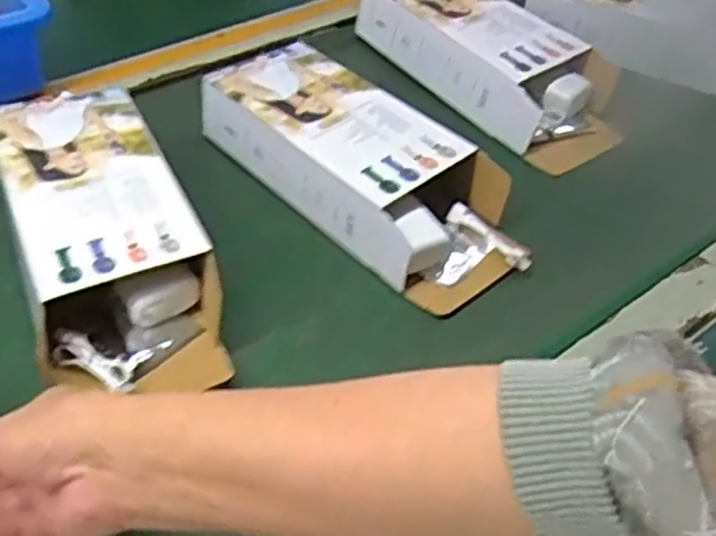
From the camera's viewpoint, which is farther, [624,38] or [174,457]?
[624,38]

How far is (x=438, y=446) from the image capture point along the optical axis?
28.2 cm

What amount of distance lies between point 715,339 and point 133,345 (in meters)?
0.361

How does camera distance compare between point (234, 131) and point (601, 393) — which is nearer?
point (601, 393)

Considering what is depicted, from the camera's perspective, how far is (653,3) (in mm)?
738

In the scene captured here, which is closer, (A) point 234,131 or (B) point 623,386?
(B) point 623,386

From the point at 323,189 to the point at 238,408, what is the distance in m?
0.245

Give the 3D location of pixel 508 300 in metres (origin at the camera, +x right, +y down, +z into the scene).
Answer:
(0.099, 0.021, 0.517)

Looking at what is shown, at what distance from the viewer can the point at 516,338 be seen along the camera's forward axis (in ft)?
1.670

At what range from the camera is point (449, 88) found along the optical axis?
0.667m

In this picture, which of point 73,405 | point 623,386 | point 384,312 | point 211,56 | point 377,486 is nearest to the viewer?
point 623,386

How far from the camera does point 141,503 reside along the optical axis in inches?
12.27

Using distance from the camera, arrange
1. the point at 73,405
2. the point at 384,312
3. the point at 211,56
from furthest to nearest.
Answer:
the point at 211,56 > the point at 384,312 > the point at 73,405

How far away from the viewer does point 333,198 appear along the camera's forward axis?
1.730 feet

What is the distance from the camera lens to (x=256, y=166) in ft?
1.912

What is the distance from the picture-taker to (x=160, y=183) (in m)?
0.494

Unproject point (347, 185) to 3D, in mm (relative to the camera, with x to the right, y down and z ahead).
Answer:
(-7, -54, 514)

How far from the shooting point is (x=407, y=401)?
296 mm

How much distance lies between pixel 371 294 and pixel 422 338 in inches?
1.86

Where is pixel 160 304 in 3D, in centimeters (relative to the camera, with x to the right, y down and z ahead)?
(-11.8, 2.2, 46.8)

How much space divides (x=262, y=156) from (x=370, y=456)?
0.331 meters

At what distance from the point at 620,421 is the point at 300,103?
15.03 inches

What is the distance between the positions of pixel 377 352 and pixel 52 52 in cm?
55.2
